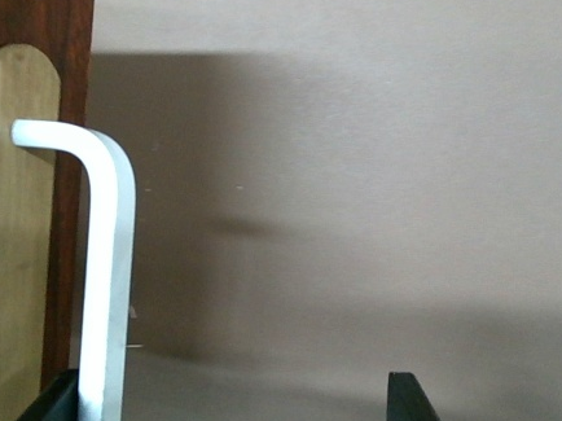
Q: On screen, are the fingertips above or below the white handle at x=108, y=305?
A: The fingertips appear below the white handle at x=108, y=305 in the 2D image.
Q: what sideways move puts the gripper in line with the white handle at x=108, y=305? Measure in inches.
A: About 1.3 inches to the left, I think.
